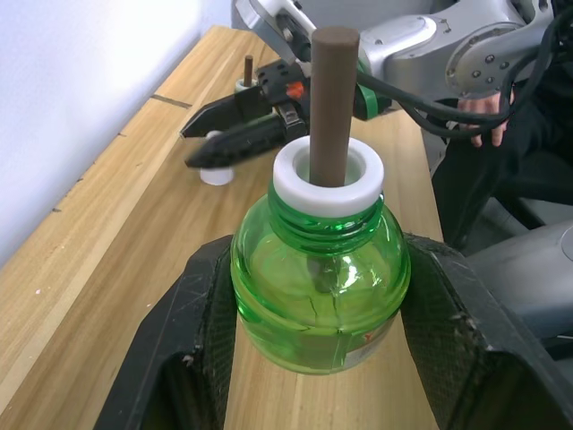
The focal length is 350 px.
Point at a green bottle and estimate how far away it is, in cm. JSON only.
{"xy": [320, 260], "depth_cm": 7.0}
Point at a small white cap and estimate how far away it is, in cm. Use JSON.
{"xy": [346, 201], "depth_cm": 6.2}
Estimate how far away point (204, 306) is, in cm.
6.4
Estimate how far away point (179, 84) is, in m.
0.392
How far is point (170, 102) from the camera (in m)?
0.368
